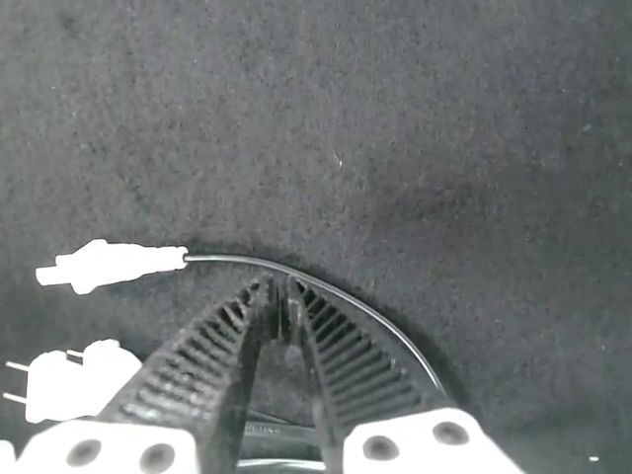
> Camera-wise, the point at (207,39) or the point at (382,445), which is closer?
point at (382,445)
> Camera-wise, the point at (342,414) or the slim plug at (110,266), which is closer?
point at (342,414)
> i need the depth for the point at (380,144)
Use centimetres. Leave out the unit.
15.9
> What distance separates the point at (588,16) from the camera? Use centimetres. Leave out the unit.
14.7
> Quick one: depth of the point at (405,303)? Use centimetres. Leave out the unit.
15.9
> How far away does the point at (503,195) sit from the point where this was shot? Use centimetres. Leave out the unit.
15.3
